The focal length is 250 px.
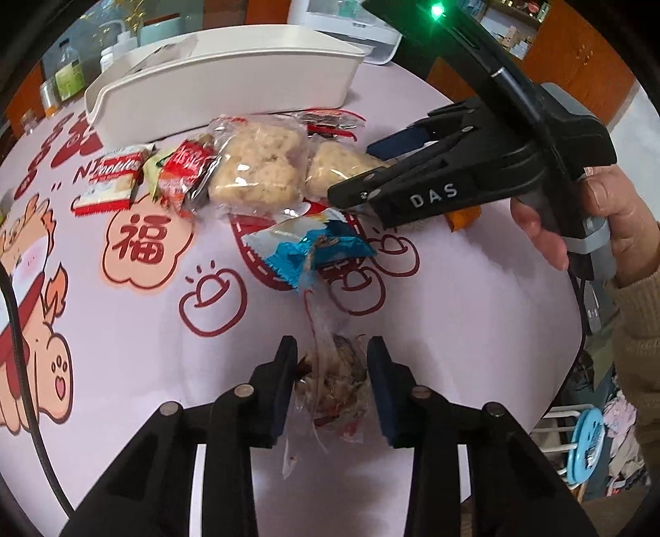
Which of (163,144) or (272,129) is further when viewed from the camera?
(163,144)

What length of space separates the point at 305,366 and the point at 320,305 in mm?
51

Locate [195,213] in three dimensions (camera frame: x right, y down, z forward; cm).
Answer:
(-9.4, -4.7, 15.9)

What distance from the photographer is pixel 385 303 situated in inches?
6.47

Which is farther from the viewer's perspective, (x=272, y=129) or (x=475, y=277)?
(x=475, y=277)

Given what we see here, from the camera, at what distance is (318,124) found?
0.678ft

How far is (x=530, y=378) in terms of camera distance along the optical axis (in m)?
0.161

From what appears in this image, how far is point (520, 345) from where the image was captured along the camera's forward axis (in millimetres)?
174

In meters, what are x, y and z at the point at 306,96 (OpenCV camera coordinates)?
(-0.025, -0.210, 0.236)

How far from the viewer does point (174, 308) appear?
0.437 feet

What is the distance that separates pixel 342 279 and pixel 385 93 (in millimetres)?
380

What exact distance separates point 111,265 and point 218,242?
8.7 centimetres

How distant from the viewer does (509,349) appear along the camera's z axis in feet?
0.555

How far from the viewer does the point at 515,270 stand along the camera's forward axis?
0.213 meters

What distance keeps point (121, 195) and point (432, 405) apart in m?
0.244

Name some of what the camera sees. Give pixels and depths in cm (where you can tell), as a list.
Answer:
- blue-and-white packet [313,252]: 14.2 cm
- crumpled clear wrapper [338,379]

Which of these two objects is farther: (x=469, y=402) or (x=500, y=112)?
(x=469, y=402)

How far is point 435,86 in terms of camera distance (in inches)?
59.56
